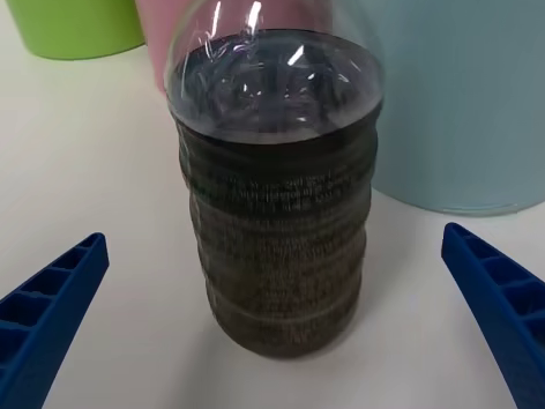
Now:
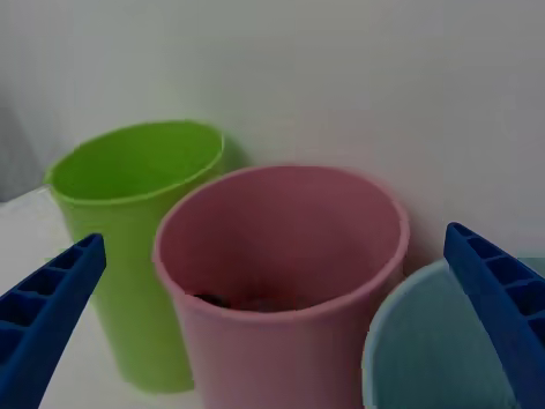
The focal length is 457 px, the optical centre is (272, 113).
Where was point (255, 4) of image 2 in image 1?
out of view
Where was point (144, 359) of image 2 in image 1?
[57, 16]
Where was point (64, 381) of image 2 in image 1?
out of view
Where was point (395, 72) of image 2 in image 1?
out of view
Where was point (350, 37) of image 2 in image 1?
out of view
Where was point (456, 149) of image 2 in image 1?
out of view
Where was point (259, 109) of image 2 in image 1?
out of view
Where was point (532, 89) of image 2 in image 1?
out of view
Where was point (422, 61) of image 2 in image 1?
out of view
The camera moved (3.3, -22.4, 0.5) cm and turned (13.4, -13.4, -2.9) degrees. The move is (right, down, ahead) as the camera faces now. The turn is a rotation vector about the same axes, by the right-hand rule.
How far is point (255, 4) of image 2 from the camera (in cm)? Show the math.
Match in image 1: out of view, so can't triangulate
Depth ≈ 37.1 cm
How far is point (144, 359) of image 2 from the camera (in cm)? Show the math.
Match in image 1: (57, 16)
Lens distortion: small
With the camera's turn undone = (57, 16) rotated by (-13.4, 13.4, 2.9) degrees = (182, 121)
Shift in y = 121 - 359 = -238 px
Pixels from centre = 121 - 113 = 8 px
Depth = (focal length * move down - pixels from centre * move ahead) / shift = (457 * (-22.4) - 8 * 0.5) / (-238) = (-10236.8 - 4) / (-238) = -10240.8 / (-238) = 43.0 cm
